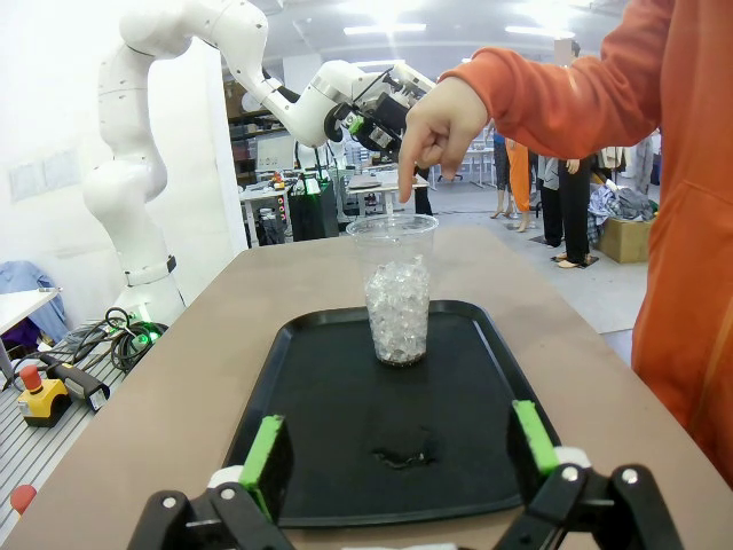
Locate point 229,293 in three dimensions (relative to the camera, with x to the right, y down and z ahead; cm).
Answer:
(-22.7, 0.9, 71.2)

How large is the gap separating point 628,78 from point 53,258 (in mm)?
2579

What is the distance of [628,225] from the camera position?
108.42 inches

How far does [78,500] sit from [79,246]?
212.8cm

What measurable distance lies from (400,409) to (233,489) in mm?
267

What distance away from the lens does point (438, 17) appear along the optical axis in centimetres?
399.2

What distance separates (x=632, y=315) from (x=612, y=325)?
22.9cm

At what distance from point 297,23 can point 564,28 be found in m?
3.185

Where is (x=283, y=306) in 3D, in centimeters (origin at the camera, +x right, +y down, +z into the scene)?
(-11.4, 2.7, 62.6)

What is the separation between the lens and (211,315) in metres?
0.631

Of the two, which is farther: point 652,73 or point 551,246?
point 551,246

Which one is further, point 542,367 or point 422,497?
point 542,367

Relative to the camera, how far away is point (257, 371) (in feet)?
1.469

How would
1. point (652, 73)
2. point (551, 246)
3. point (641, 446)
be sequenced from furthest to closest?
point (551, 246), point (652, 73), point (641, 446)

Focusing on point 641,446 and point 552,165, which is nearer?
point 641,446

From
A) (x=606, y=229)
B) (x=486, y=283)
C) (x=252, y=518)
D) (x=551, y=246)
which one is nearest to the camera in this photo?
(x=252, y=518)

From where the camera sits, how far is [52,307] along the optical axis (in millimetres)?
1903

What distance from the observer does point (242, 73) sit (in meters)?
0.701

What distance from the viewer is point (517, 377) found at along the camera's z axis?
1.180 ft

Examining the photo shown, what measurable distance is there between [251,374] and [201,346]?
0.404ft

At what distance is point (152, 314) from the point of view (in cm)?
79.9

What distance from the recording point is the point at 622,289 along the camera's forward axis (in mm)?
2503

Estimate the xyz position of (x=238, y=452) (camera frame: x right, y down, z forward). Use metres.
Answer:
(-0.096, 0.130, 0.307)
